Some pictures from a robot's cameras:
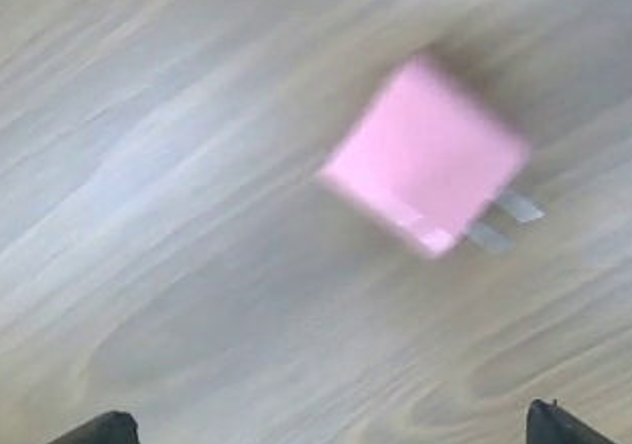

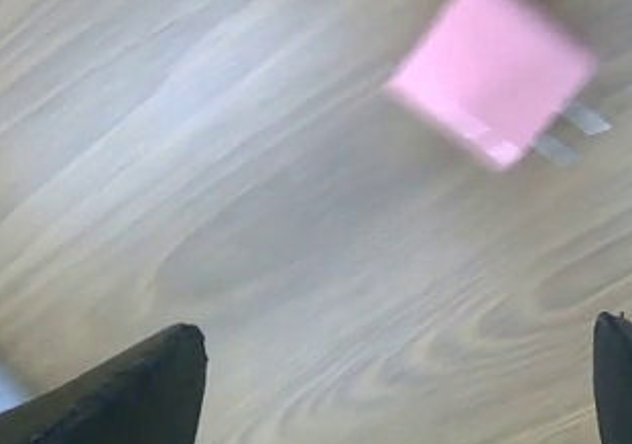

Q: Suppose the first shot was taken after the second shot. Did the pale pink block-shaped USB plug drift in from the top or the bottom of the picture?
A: The top.
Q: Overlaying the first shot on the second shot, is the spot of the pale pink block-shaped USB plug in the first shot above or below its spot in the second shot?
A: Below.
